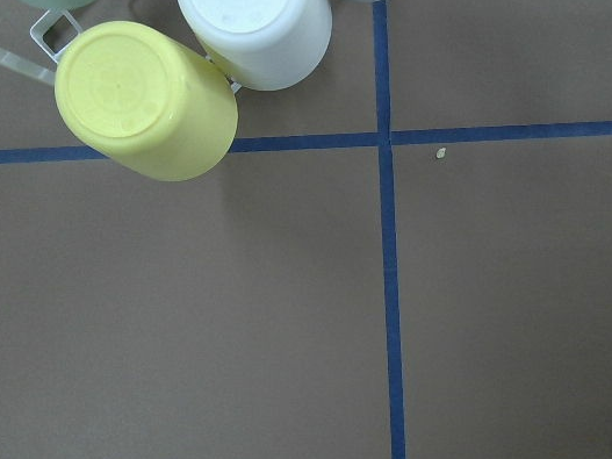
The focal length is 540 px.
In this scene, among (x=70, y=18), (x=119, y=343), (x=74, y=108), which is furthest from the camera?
(x=119, y=343)

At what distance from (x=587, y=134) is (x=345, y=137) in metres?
0.17

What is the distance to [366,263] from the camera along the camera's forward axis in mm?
383

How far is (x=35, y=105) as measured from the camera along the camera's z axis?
394 millimetres

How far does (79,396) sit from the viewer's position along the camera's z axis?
400 millimetres

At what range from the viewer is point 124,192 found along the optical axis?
39.3 cm

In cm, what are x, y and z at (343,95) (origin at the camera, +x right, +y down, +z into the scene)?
(2.6, -9.5, 38.0)

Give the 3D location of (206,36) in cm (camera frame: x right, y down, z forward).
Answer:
(-4.4, -8.5, 23.7)

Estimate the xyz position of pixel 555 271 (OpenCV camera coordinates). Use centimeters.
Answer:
(17.6, 2.9, 37.5)

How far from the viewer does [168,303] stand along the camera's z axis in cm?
39.4

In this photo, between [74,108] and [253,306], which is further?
[253,306]

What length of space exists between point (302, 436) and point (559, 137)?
27.9 centimetres

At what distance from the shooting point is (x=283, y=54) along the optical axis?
0.25m

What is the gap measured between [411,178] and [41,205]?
0.875ft

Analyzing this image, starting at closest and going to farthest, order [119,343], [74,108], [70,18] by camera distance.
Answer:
1. [74,108]
2. [70,18]
3. [119,343]

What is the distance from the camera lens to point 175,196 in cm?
39.0

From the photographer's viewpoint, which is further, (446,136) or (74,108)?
(446,136)

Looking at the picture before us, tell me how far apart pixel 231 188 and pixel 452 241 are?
0.16 metres

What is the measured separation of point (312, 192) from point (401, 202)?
0.207 ft

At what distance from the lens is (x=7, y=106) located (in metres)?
0.40

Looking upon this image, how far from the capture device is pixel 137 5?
0.39 m

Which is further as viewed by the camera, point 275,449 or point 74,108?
point 275,449

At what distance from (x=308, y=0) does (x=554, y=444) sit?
1.117 feet
